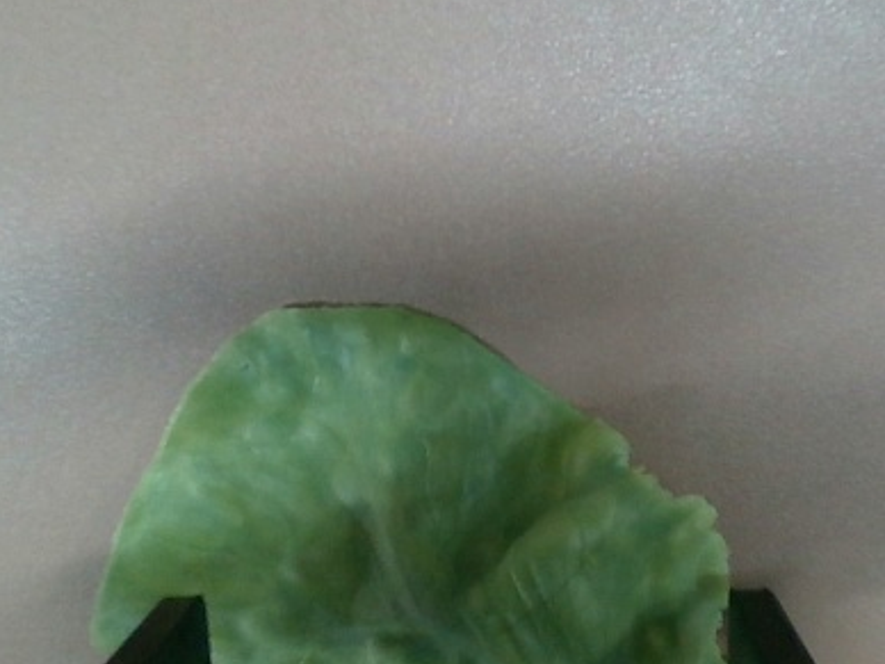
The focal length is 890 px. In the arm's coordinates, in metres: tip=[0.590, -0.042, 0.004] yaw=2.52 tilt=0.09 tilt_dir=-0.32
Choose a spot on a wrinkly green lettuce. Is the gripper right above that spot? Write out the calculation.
Wrinkly green lettuce: at (413, 580)
Where the gripper would land: (472, 605)
Offset right in the image ≈ -0.011 m
Offset up in the image ≈ 0.005 m
Image right, in the arm's axes = (cos(yaw), sin(yaw)) = (cos(2.52), sin(2.52)) = (-0.813, 0.582)
Image up, in the arm's axes = (-sin(yaw), cos(yaw)) = (-0.582, -0.813)
Move = offset right · image right + offset up · image up = -0.011 · (-0.813, 0.582) + 0.005 · (-0.582, -0.813) = (0.006, -0.010) m
Goal = tip + move = (0.590, -0.042) + (0.006, -0.010) = (0.596, -0.052) m
Length of the move = √(0.006² + (-0.010)²) = 0.012 m
Lined up (within 0.02 m)? 0.012 < 0.02, so yes
